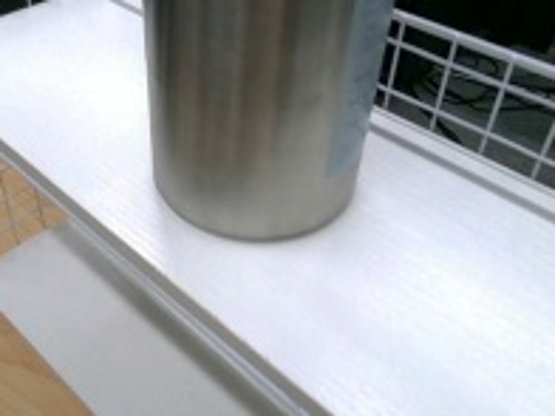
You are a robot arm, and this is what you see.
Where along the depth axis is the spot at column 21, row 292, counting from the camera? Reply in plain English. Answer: Around 450 mm.
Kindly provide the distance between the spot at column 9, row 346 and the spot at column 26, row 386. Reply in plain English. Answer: approx 36 mm
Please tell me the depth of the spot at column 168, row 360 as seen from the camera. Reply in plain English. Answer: It's roughly 423 mm from the lens.
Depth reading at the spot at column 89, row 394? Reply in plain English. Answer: 399 mm from the camera.
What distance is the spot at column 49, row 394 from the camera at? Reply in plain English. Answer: It's about 402 mm away.
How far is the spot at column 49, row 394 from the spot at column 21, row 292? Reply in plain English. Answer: Best guess: 87 mm.
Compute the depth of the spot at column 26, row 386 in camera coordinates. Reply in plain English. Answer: It's 405 mm away.
